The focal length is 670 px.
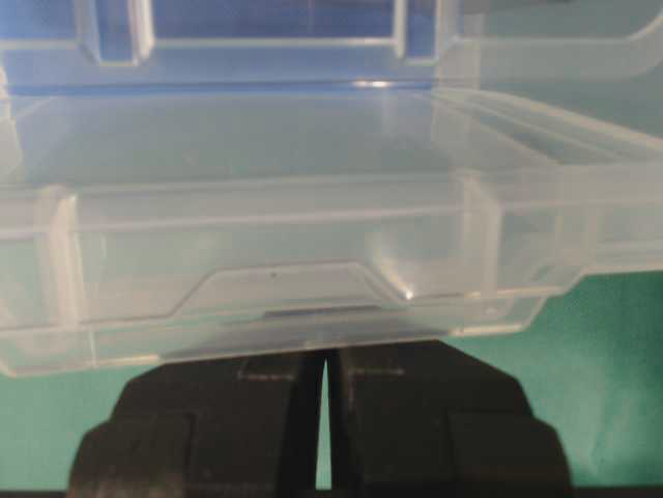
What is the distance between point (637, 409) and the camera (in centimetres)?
32.7

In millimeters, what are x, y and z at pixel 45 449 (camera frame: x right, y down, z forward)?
(-124, 84, 296)

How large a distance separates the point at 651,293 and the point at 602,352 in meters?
0.035

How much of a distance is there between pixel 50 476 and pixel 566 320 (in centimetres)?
24.4

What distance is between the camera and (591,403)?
0.326 metres

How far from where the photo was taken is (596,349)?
31.8 centimetres

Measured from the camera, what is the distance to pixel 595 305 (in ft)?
1.023

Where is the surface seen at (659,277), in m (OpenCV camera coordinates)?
(0.152, 0.009, 0.307)

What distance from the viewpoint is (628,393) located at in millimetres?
325

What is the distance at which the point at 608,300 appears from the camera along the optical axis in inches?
12.25

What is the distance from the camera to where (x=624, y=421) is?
12.95 inches

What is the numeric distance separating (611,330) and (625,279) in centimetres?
2.6

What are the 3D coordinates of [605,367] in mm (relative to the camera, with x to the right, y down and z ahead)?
(133, 52, 321)

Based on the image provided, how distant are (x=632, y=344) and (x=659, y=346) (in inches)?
0.51

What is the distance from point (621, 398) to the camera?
32.5 centimetres

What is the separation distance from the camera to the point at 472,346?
0.307m
